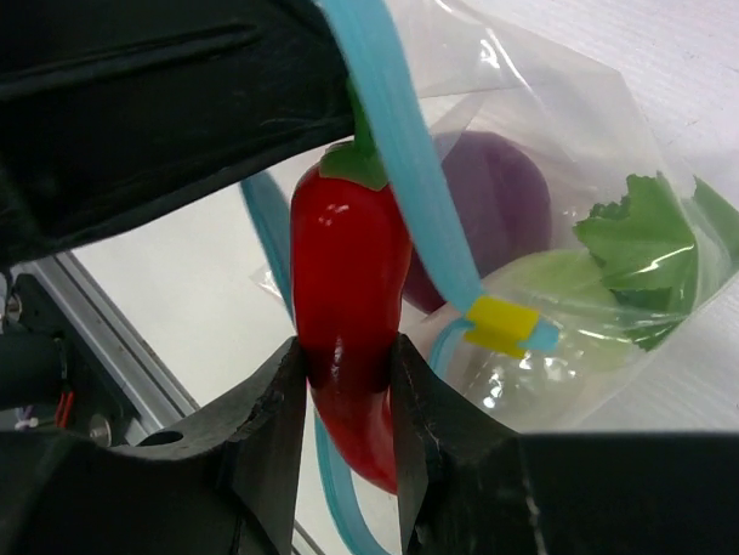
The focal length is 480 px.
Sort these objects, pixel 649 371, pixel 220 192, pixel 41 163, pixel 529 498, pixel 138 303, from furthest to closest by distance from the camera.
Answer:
pixel 138 303 > pixel 220 192 > pixel 649 371 > pixel 41 163 > pixel 529 498

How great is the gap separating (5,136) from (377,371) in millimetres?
97

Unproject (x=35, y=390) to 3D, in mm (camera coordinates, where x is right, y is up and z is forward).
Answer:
(-270, -91, 381)

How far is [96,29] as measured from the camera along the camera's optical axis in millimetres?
72

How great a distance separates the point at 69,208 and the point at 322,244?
0.05 metres

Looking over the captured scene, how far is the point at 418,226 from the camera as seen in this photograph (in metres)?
0.11

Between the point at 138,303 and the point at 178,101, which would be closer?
the point at 178,101

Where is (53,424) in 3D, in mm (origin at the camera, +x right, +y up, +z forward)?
(-278, -129, 414)

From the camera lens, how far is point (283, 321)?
0.960 feet

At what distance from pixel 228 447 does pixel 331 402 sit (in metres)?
0.07

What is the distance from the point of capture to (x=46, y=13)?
0.07 m

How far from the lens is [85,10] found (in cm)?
7.1

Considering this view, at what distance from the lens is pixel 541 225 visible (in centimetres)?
22.4

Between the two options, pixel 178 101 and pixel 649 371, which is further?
pixel 649 371

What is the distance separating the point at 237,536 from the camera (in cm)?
6.4

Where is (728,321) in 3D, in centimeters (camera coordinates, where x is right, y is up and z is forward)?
(13.8, -1.7, 18.3)

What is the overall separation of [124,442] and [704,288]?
398mm

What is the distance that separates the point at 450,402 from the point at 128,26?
0.08 m

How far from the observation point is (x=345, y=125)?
0.10 meters

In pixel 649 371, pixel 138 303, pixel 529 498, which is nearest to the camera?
pixel 529 498

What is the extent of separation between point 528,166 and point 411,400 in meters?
0.17

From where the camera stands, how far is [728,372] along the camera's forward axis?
18.3 cm

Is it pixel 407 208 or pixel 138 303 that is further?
pixel 138 303
